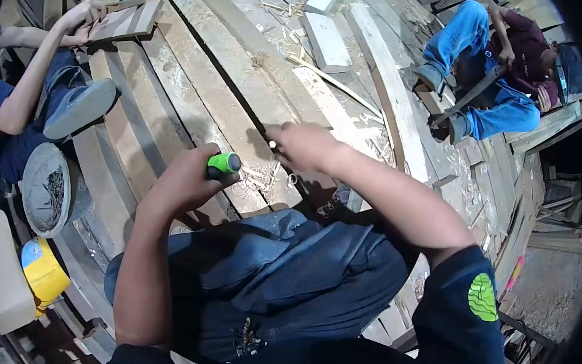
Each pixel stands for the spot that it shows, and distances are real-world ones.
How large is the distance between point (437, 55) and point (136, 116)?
1083 mm

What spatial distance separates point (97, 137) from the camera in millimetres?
441

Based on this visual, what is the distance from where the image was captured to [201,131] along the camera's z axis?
0.49 meters

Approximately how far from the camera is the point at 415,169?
656mm

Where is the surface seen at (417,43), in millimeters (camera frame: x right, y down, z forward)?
(640, -676, 767)

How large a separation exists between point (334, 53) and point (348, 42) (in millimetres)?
160

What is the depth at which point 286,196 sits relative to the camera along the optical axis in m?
0.52

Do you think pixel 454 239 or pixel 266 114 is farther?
pixel 266 114

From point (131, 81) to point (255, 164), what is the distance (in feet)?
1.45

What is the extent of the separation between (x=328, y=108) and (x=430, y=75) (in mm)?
402

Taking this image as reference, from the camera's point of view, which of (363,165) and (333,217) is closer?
(363,165)

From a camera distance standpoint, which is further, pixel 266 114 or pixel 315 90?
pixel 315 90

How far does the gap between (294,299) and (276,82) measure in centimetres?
49.8

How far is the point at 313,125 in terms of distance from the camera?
352 millimetres

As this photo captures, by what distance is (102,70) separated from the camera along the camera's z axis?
0.41 metres

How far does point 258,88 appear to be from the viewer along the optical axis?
0.50 meters

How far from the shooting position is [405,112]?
2.151 feet

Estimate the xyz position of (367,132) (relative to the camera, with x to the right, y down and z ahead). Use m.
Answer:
(0.261, -0.166, 0.686)

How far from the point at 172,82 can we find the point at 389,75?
698 mm

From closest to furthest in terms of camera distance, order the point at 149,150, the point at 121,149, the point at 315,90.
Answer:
the point at 121,149 < the point at 149,150 < the point at 315,90

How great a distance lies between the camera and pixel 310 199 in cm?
52.9

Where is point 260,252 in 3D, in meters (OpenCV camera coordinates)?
(-0.056, 0.133, 0.390)

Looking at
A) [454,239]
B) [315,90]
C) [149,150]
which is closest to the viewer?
[454,239]
